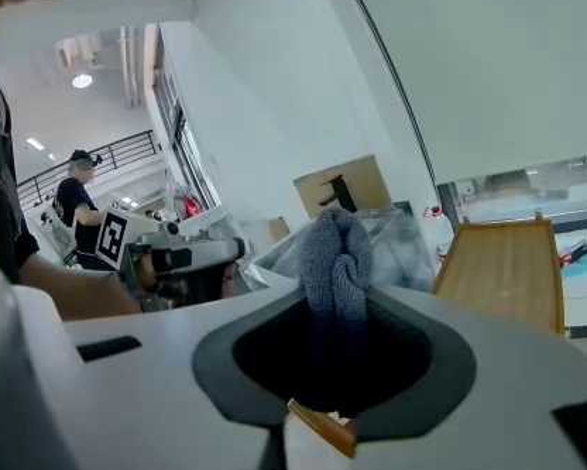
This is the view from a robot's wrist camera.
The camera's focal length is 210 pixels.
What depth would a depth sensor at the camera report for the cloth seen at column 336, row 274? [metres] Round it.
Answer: Roughly 0.09 m from the viewpoint.
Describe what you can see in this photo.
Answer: A bluish-grey towel hangs in front of the camera, with a dark opening in a pale surface around its lower end. Behind it are a cardboard box, clear plastic, a wooden tray-like object and a white wall. On the left, a person in dark clothes and a cap stands near some equipment, with a railing higher up.
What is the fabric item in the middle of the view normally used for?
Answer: Wiping or drying things
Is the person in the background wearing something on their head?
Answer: Yes, they are wearing a dark cap.
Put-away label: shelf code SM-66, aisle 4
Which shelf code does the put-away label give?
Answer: SM-66
